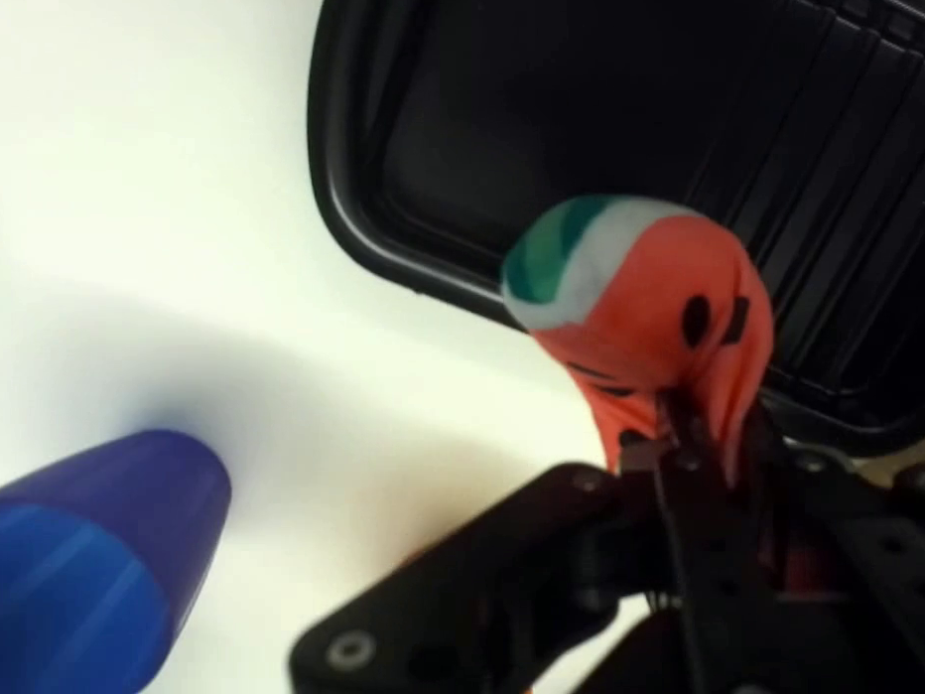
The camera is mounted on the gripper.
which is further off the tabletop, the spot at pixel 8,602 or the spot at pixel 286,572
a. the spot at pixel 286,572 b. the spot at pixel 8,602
b
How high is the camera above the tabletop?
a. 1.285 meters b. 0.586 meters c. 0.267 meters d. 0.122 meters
c
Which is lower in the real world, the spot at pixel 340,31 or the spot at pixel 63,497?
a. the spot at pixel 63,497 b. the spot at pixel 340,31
b
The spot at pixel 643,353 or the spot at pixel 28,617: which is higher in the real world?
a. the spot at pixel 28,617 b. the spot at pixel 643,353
b
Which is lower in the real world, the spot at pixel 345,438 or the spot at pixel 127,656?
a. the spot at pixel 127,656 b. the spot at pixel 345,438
b
